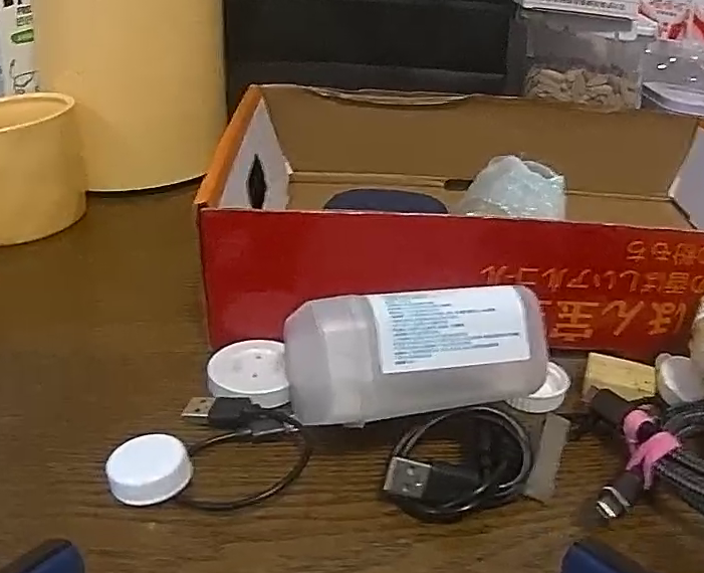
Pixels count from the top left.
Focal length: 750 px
Find the real distance, not the image one, between pixel (299, 18) and pixel (98, 155). Roughly is fine.

Between pixel (299, 18) and pixel (98, 155), the distance is 0.22 metres.

What's the camera's distance to pixel (98, 155)? Roughly is fine.

Pixel (98, 155) sits 0.49 metres from the camera.

If I'm looking through this camera, how far away is pixel (378, 103)? Roughly is fine.

The distance between the lens and pixel (378, 103) is 0.50 metres.

At what distance from the camera does pixel (299, 18) appear? Roughly is fine.

The picture puts pixel (299, 18) at a depth of 0.61 metres.

Could you work out the distance between pixel (333, 336) and pixel (111, 433)? Roughly is fine.

The actual distance between pixel (333, 336) and pixel (111, 433) is close to 0.11 metres.

Hey, which is nearer the camera, pixel (333, 336) or pixel (111, 433)?

Of pixel (333, 336) and pixel (111, 433), the lower depth value goes to pixel (333, 336).

How far back from the lens is pixel (618, 245)? Roughly is fine.

Measured from the camera, pixel (618, 245) is 0.30 metres away.

From this vantage point, how far off is pixel (670, 77)? Roughly is fine.

The z-distance from the camera to pixel (670, 77) is 0.67 metres.

